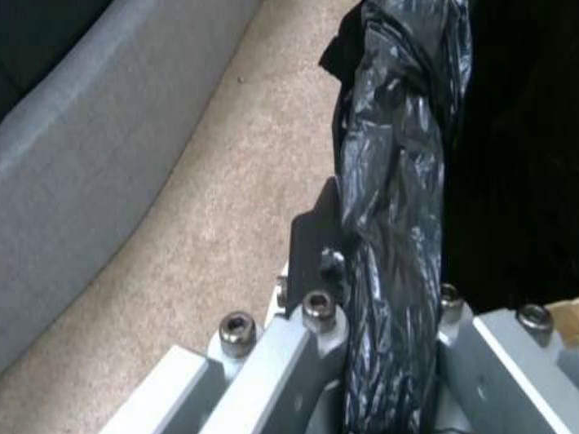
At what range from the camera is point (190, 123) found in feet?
1.975

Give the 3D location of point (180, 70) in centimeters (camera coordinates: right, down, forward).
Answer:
(-15.4, -15.6, 55.9)

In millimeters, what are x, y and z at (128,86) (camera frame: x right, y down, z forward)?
(-195, -118, 479)

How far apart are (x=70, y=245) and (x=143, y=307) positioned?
0.329 ft

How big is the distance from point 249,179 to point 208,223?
70 millimetres

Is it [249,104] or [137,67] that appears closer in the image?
[137,67]

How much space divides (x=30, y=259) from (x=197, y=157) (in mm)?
233

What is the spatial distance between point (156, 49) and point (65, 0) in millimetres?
110

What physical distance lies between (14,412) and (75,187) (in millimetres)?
205

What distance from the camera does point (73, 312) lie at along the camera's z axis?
501 millimetres

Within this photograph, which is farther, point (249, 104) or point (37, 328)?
point (249, 104)

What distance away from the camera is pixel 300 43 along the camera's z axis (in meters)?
0.653

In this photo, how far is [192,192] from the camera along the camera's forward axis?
55.3cm

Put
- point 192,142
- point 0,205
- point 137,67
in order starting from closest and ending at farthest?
point 0,205
point 137,67
point 192,142

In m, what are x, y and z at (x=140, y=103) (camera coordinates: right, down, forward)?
(-0.188, -0.108, 0.501)

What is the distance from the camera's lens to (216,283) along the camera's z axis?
47.5 centimetres

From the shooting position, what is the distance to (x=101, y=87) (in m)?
0.446

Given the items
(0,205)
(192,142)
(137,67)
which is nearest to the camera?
(0,205)

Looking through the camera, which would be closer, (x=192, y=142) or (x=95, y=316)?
(x=95, y=316)

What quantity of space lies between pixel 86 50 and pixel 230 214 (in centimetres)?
21.7

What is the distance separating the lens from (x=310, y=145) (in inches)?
21.29

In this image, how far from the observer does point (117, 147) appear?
0.483 metres

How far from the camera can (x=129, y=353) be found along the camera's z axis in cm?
45.6
